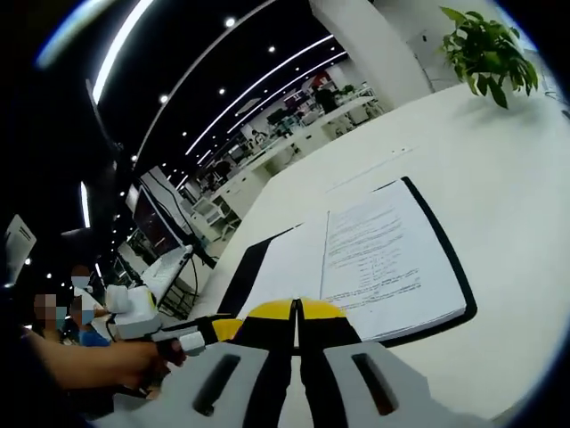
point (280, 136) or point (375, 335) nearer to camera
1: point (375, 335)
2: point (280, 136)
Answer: 1
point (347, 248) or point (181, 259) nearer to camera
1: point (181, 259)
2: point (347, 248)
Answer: 2
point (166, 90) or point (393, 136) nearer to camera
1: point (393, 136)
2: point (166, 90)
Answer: 1
